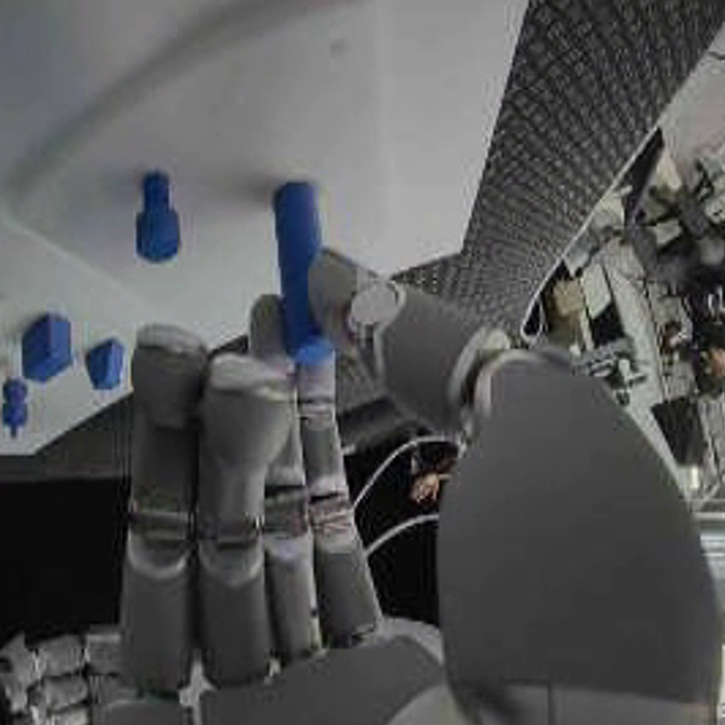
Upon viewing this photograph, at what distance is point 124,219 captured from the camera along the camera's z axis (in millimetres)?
107

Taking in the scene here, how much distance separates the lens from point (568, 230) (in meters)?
0.25

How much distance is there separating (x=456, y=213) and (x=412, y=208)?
32mm

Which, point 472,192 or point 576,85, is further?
point 472,192

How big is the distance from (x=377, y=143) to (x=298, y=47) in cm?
4.9

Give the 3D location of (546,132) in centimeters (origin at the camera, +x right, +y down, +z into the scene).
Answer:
(8.4, -8.9, 14.8)

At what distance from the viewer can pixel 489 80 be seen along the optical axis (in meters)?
0.11

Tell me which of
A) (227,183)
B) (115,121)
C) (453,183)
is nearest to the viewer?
(115,121)

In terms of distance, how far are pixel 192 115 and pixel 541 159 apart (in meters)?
0.16

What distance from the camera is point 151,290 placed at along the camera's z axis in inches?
5.83

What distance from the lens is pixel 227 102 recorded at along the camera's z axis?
0.09 meters

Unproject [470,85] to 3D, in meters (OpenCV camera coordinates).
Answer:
(0.036, -0.079, 0.114)

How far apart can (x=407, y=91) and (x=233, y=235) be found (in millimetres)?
78

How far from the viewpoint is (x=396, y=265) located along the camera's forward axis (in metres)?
0.23

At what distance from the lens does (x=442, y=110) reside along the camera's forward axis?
122mm

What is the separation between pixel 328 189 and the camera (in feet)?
0.46

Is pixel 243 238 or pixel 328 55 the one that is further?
pixel 243 238

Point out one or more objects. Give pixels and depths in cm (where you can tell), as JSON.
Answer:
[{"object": "board", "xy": [69, 23]}, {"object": "blue peg", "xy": [298, 235], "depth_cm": 11.8}]
